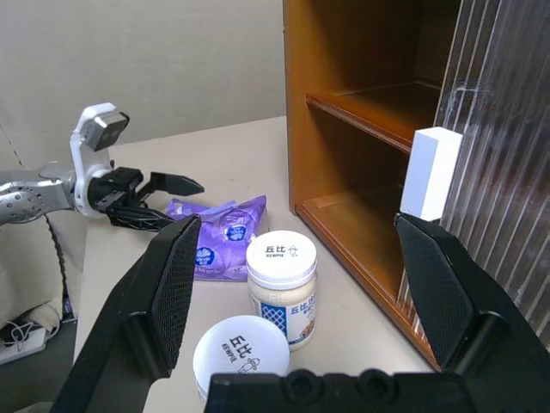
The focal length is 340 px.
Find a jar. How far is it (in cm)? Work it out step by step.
Position in the image: (281, 257)
Endpoints: (250, 290), (314, 290)
Span in pixels = 314 - 250 = 64 px
Physical span ~ 4.6 cm
Depth = focal length * physical span / span in pixels = 340 * 4.6 / 64 = 24.4 cm
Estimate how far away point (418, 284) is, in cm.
9.5
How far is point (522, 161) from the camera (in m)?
0.15
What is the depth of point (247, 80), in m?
0.94
